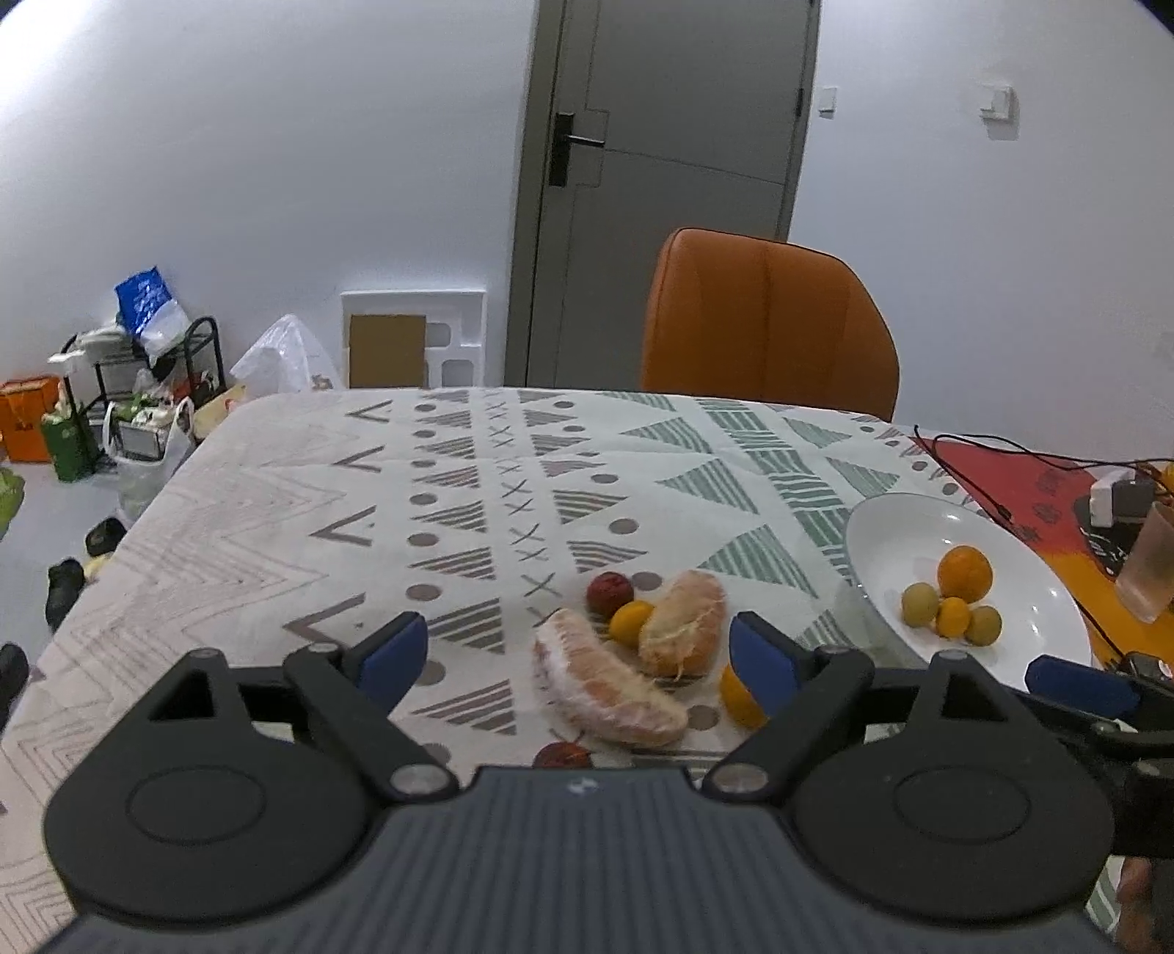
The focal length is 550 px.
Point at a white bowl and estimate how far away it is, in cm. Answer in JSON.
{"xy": [899, 538], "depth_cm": 34.7}
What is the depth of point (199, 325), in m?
1.422
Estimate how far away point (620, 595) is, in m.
0.283
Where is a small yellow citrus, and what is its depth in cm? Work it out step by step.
Pixel: (625, 624)
Endpoints: (620, 642), (637, 600)
Span in pixels = sqrt((637 - 620)^2 + (642 - 600)^2) = 45 px
True span ≈ 2.3 cm
Distance = focal length * true span / span in pixels = 550 * 2.3 / 45 = 28.1 cm
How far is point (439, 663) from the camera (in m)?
0.250
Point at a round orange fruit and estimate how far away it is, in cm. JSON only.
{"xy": [963, 571], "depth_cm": 29.5}
